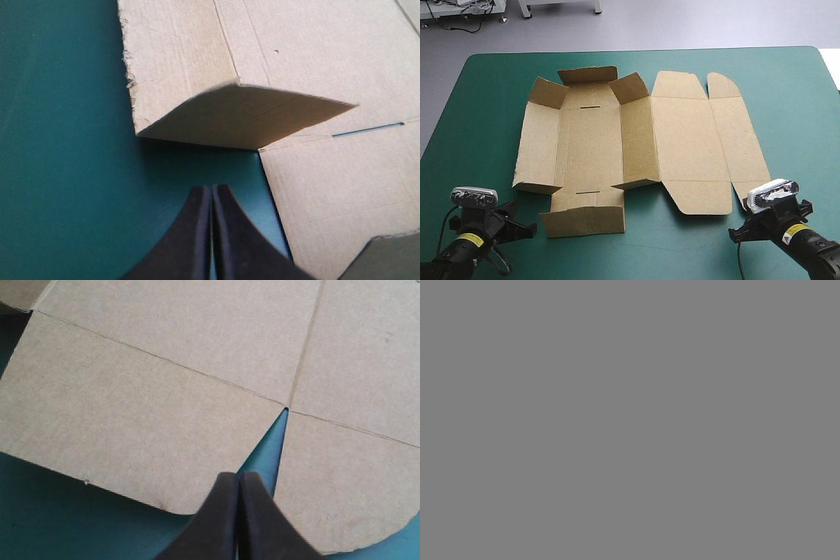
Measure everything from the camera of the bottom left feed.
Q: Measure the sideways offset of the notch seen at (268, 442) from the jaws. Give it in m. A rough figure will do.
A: 0.02 m right
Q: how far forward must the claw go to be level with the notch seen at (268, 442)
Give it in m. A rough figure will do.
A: 0.11 m
